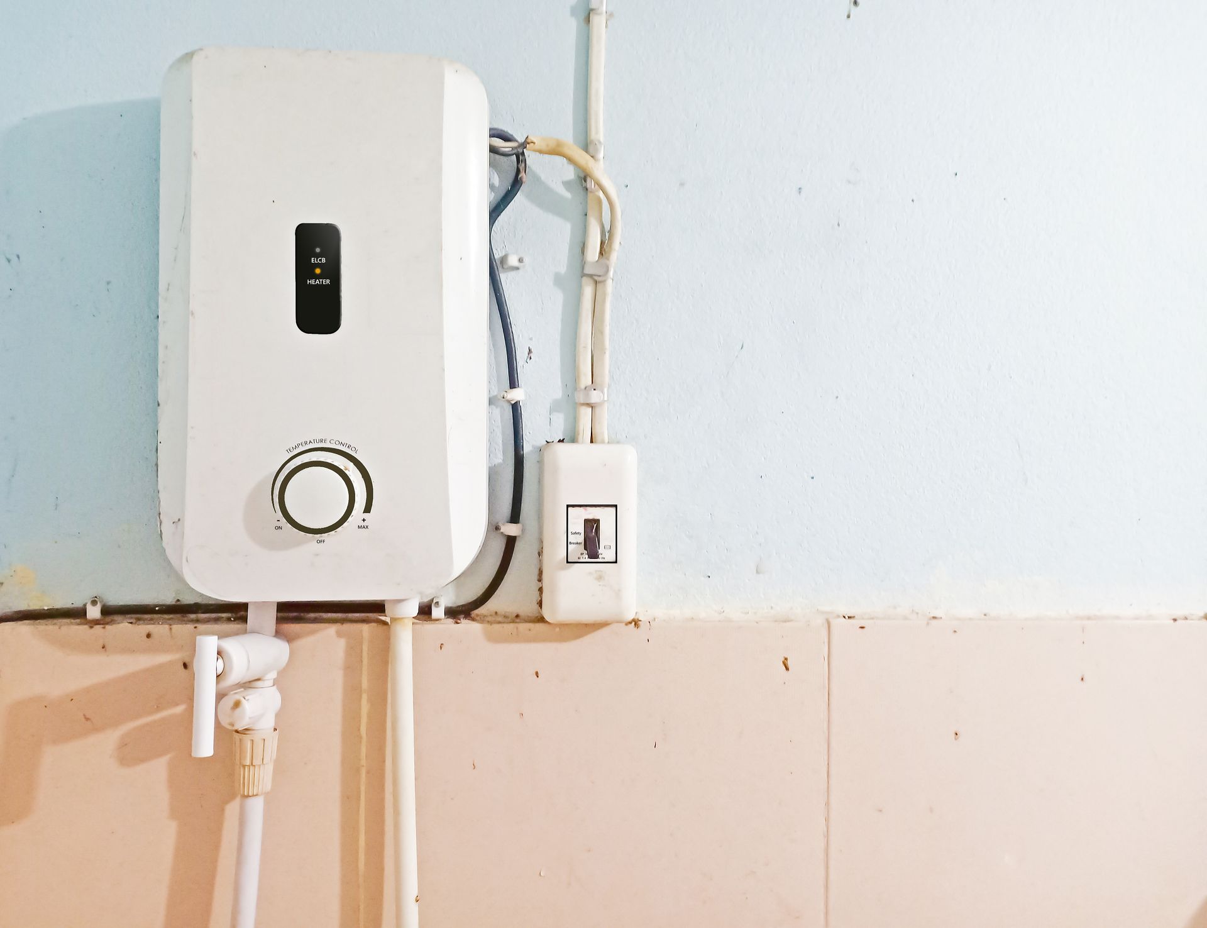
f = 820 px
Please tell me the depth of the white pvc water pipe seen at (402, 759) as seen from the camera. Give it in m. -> around 0.610 m
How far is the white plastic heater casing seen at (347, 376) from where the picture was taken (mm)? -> around 548 mm
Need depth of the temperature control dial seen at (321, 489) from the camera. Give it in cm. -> around 53.8 cm
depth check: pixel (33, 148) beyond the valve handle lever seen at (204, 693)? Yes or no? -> yes
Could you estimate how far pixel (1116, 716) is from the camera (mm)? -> around 690 mm
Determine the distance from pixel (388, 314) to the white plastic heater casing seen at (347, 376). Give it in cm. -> around 5.1 cm
